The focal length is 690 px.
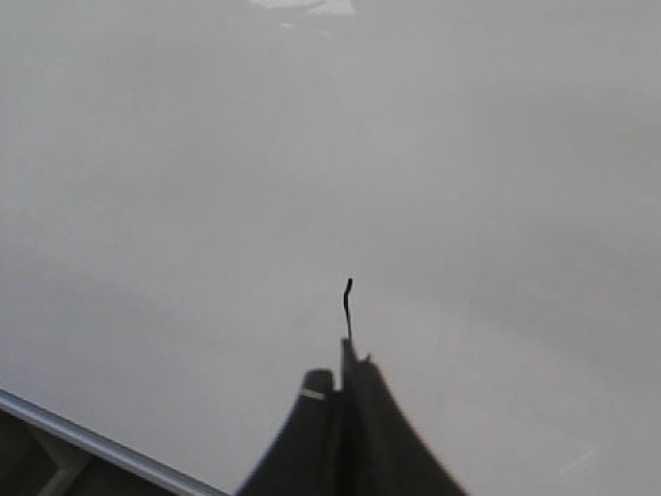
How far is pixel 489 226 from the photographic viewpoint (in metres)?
0.352

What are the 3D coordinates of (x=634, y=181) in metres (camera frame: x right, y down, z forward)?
(0.137, -0.030, 0.314)

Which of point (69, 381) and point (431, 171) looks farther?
point (69, 381)

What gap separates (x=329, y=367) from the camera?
0.418m

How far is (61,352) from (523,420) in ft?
1.144

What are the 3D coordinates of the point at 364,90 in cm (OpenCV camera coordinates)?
(1.8, -8.4, 37.0)

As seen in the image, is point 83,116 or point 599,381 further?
point 83,116

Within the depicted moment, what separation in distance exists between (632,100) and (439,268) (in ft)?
0.407

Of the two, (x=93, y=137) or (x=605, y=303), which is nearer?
(x=605, y=303)

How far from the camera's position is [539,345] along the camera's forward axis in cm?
35.3

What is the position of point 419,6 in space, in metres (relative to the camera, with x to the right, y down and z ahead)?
(0.044, -0.121, 0.346)

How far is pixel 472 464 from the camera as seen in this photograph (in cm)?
38.7

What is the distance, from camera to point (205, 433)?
0.480 metres

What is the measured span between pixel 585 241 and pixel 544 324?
4.7 cm

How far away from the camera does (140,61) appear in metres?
0.442

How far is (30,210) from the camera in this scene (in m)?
0.518

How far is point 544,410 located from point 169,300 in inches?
9.79

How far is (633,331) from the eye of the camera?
1.078 ft

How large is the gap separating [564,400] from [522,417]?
0.082ft

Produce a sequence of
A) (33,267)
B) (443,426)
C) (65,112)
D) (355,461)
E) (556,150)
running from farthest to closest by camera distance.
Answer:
(33,267)
(65,112)
(443,426)
(556,150)
(355,461)

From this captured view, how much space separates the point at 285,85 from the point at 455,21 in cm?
10.4

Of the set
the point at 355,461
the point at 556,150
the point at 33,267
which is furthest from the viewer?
the point at 33,267

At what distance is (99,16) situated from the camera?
1.480 ft
